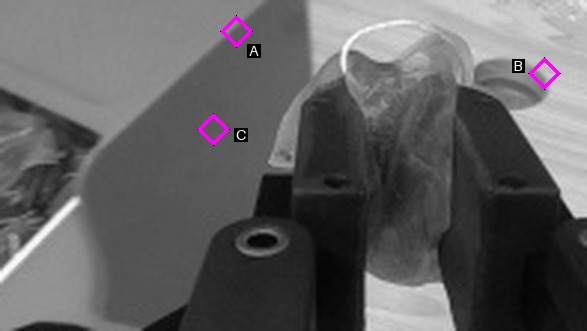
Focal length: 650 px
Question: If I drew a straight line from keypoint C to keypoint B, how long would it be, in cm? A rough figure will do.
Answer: Approximately 24 cm

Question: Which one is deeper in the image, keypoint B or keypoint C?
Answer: Keypoint B

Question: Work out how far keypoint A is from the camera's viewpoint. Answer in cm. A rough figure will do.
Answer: Approximately 24 cm

